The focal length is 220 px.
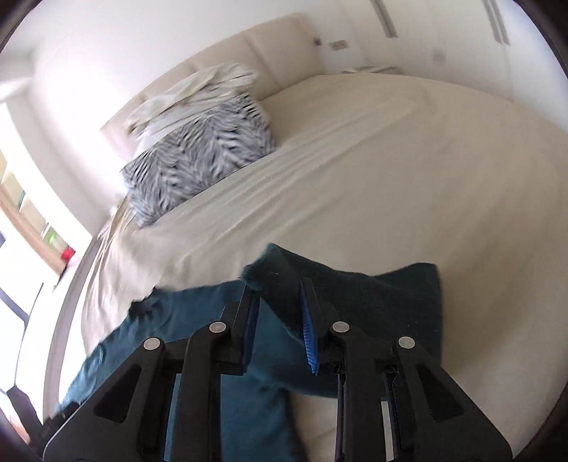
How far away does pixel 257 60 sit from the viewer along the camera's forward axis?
1260 mm

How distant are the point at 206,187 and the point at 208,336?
0.62m

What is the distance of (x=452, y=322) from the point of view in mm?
147

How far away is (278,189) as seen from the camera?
0.45 meters

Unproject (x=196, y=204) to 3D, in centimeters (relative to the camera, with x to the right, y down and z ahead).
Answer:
(-23.2, -6.2, 59.8)

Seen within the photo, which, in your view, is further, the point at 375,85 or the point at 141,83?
the point at 141,83

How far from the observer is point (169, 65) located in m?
1.21

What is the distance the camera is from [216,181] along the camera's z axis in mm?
630

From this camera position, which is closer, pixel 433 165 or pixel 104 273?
pixel 433 165

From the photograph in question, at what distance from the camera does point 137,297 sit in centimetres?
41.9

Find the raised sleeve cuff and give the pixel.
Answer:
(355,295)

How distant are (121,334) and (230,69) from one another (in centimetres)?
89.0

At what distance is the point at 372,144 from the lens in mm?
403

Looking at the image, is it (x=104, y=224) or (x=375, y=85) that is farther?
(x=104, y=224)

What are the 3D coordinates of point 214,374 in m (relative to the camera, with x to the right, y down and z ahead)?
(-0.019, 0.046, 0.054)

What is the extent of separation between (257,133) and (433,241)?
0.55 metres

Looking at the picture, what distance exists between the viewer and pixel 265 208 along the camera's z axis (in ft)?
1.39

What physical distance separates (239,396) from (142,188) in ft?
2.31
